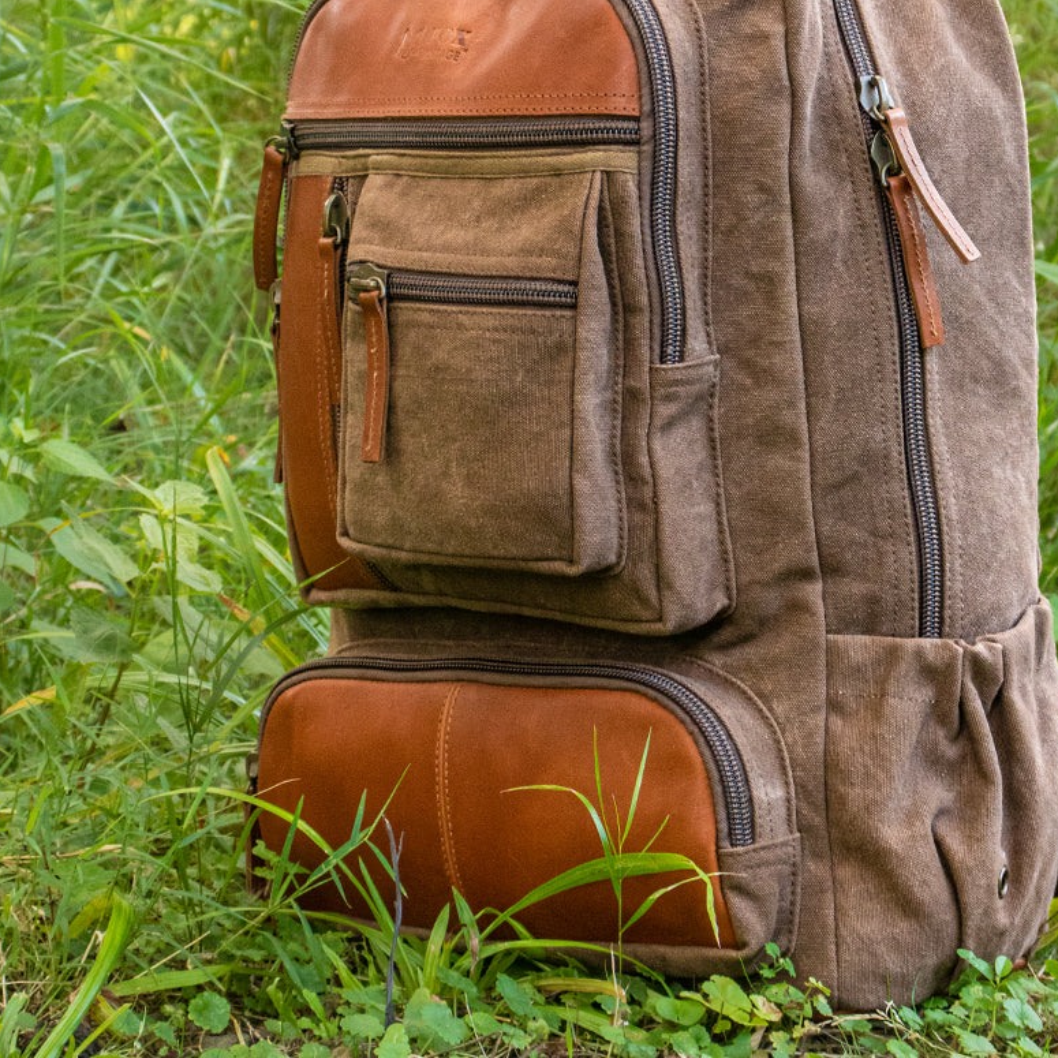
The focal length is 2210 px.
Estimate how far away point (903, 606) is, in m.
0.869
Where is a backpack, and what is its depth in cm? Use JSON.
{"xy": [672, 429], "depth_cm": 85.1}
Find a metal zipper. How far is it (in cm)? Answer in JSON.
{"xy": [893, 242], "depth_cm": 86.8}
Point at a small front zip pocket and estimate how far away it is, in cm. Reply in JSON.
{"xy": [524, 788], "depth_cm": 85.1}
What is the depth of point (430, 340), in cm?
86.1
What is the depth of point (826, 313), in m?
0.866
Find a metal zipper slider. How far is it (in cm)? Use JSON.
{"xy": [908, 163], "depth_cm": 85.9}
